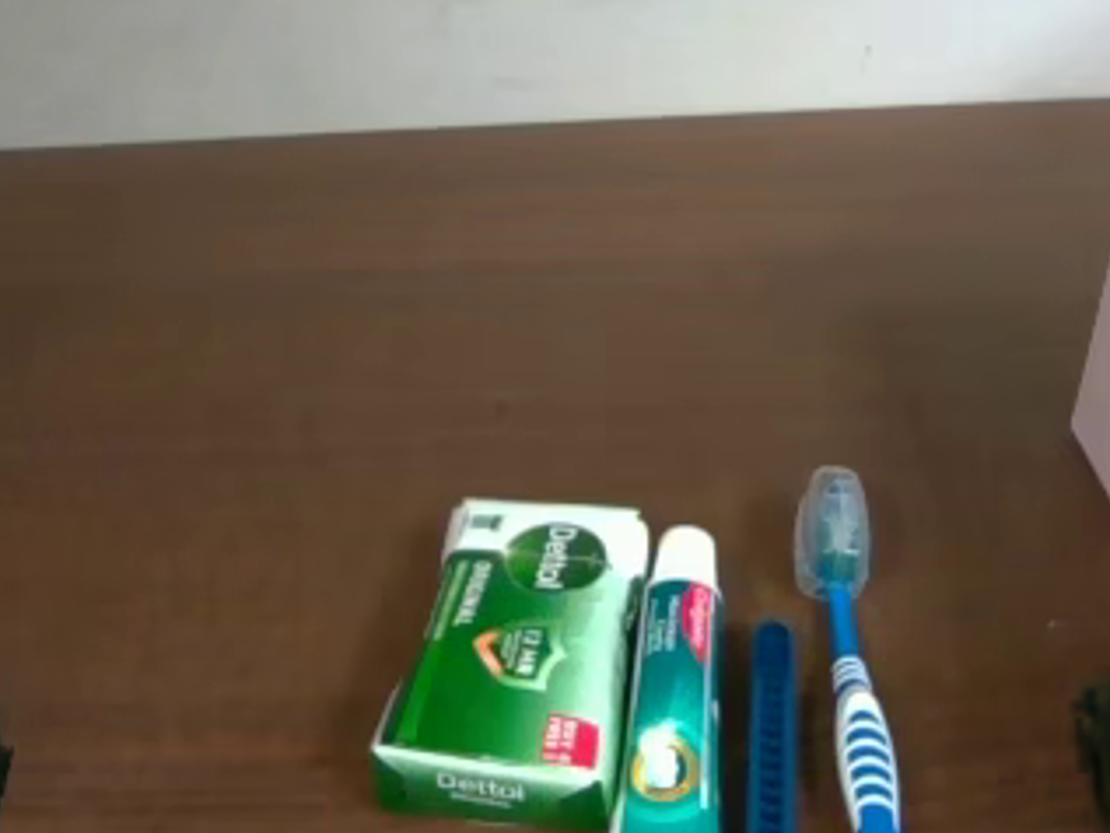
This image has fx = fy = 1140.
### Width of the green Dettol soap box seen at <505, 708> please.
It's about 5.1 cm across.

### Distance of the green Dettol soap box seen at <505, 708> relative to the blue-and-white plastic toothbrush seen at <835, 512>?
About 11.4 cm.

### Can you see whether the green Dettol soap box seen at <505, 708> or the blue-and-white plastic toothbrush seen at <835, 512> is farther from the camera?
The blue-and-white plastic toothbrush is deeper.

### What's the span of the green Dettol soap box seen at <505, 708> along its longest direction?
Looks like 8.4 cm.

